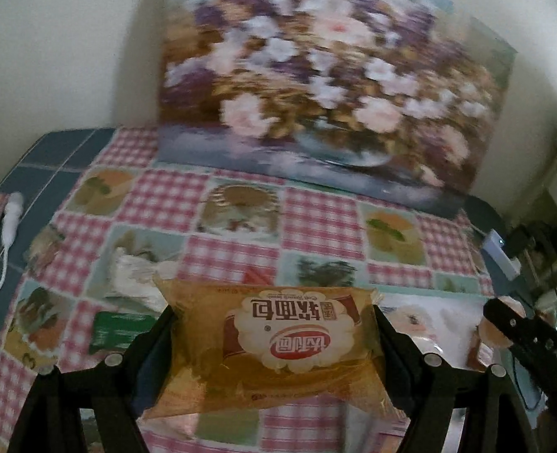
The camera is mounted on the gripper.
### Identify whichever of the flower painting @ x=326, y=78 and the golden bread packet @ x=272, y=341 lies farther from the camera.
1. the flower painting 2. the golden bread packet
1. the flower painting

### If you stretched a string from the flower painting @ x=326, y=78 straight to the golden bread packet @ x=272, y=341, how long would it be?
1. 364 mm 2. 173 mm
1. 364 mm

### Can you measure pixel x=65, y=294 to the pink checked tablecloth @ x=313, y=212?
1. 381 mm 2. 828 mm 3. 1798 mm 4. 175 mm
1. 381 mm

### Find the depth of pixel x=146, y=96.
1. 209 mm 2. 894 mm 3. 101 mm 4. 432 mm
4. 432 mm

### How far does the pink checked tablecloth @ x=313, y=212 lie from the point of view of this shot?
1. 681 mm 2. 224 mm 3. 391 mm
3. 391 mm

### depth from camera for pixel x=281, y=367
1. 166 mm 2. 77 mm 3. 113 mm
2. 77 mm

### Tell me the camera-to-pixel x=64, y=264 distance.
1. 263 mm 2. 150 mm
1. 263 mm

